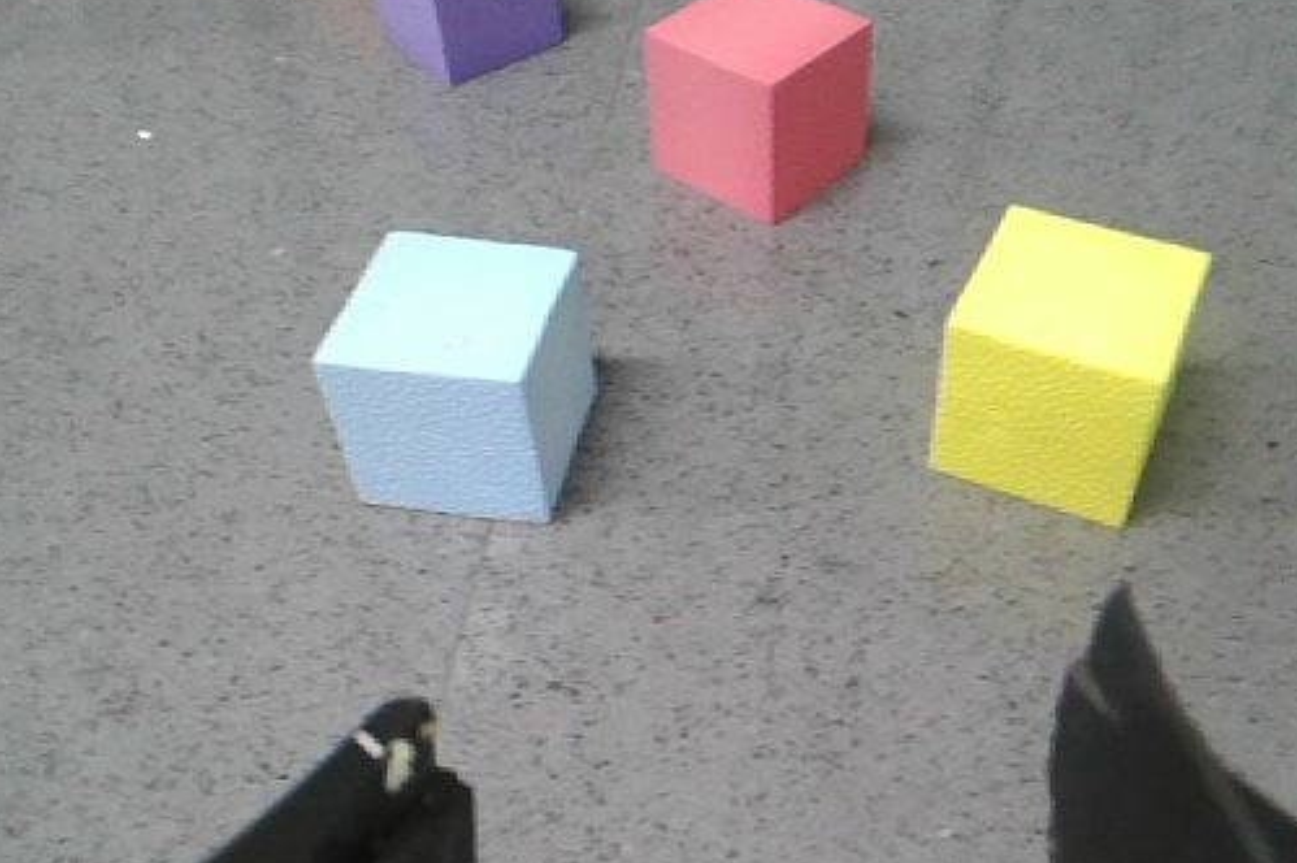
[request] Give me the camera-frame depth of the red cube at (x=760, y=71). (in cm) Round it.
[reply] about 45 cm
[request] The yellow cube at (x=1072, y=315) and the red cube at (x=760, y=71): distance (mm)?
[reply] about 160 mm
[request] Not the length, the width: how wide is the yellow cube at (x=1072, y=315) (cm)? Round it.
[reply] about 6 cm
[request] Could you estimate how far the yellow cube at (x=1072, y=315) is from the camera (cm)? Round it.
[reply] about 35 cm
